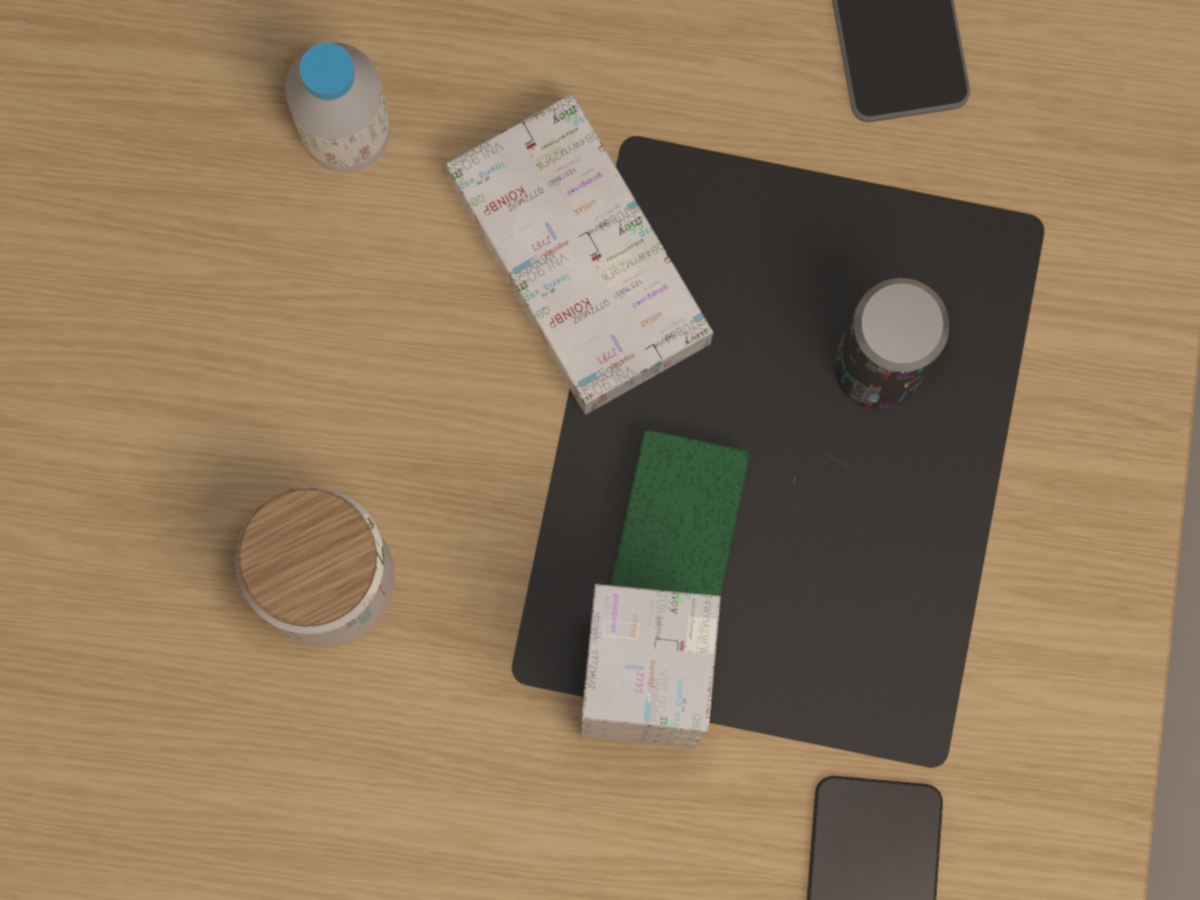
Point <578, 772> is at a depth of 1.65 m.
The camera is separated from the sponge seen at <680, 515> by 1.64 m.
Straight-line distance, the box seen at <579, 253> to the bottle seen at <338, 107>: 0.17 m.
